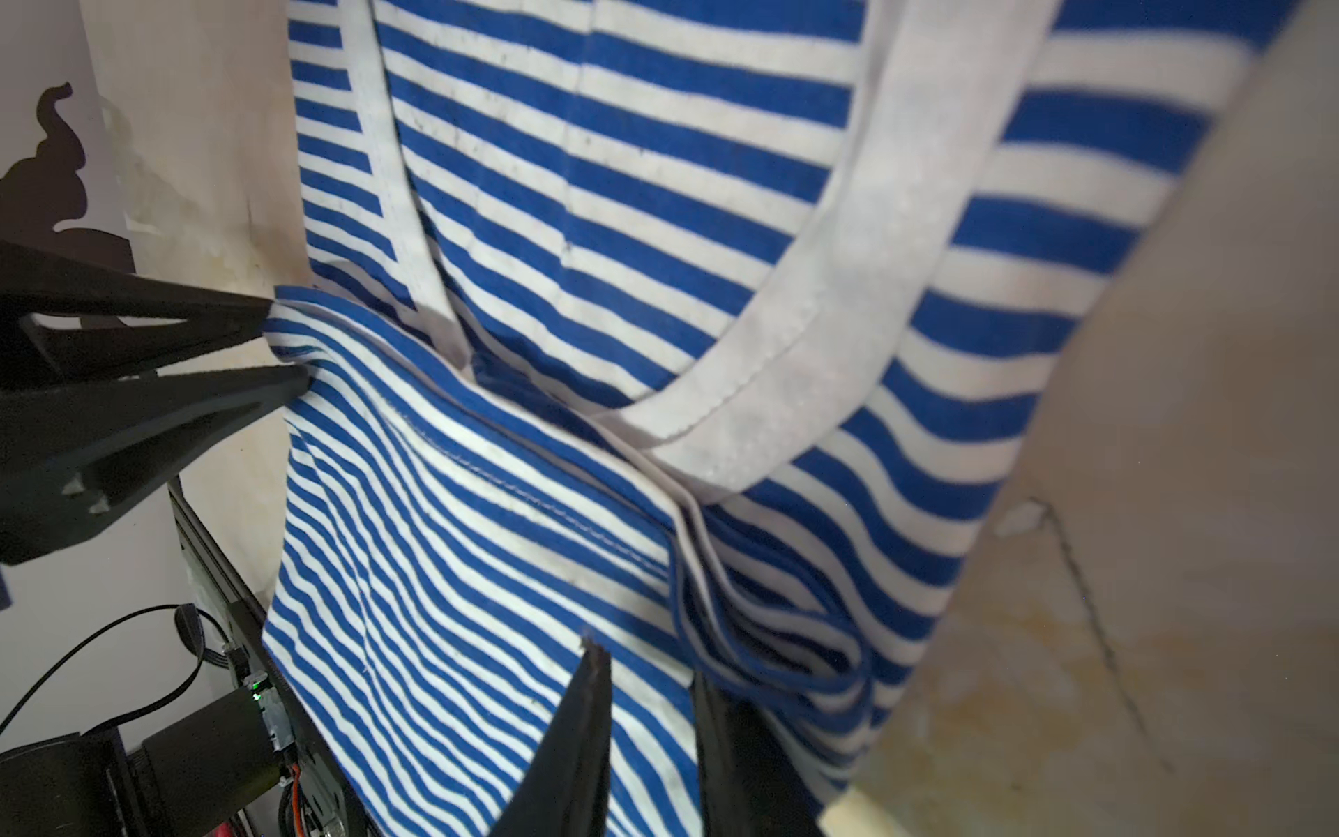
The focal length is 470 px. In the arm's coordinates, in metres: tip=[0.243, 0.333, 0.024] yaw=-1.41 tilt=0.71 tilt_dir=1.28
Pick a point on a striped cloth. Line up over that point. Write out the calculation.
Striped cloth: at (569, 167)
Going straight down, the gripper lands at: (667, 648)
Gap right in the picture ≈ -0.020 m
Gap up in the picture ≈ 0.091 m
Picture right, in the arm's axes = (cos(yaw), sin(yaw)) = (cos(-1.41), sin(-1.41)) = (0.160, -0.987)
Picture up, in the arm's axes = (-sin(yaw), cos(yaw)) = (0.987, 0.160)
Move = gap right × picture right + gap up × picture up = -0.020 × (0.160, -0.987) + 0.091 × (0.987, 0.160) = (0.087, 0.034) m
Goal = tip + move = (0.243, 0.333) + (0.087, 0.034) = (0.330, 0.367) m
Distance to move = √(0.087² + 0.034²) = 0.093 m
Lined up before the move (within 0.02 m)? 0.093 ≥ 0.02, so no
